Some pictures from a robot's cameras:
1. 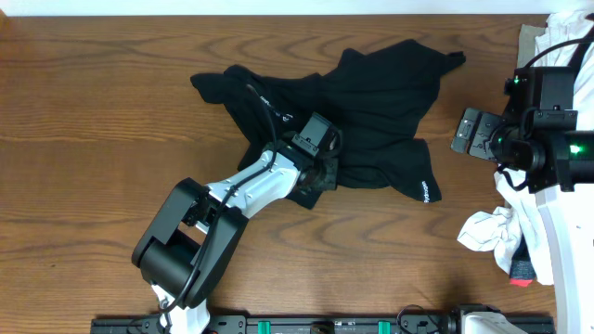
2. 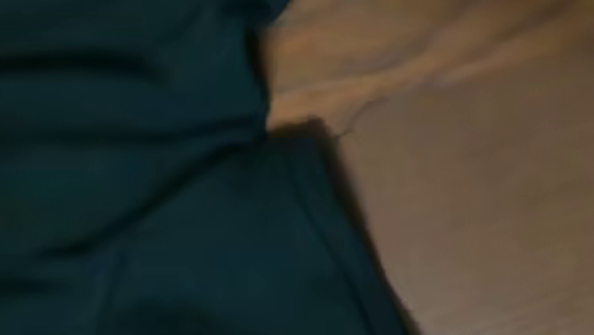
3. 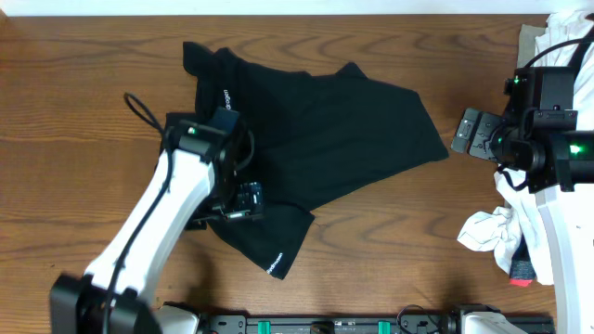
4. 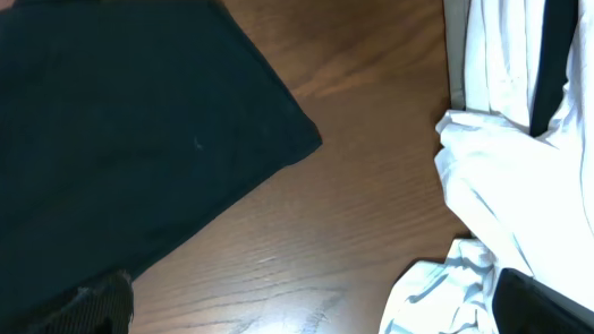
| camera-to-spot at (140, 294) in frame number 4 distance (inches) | 13.8 |
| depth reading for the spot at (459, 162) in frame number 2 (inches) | 13.3 |
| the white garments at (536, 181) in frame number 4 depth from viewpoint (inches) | 11.1 |
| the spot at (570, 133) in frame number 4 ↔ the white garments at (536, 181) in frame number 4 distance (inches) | 1.9 |
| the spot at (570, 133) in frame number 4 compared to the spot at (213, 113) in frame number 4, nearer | spot at (570, 133) in frame number 4 |
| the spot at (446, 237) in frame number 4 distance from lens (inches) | 13.0 |
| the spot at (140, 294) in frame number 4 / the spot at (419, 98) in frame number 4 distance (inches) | 12.6 |
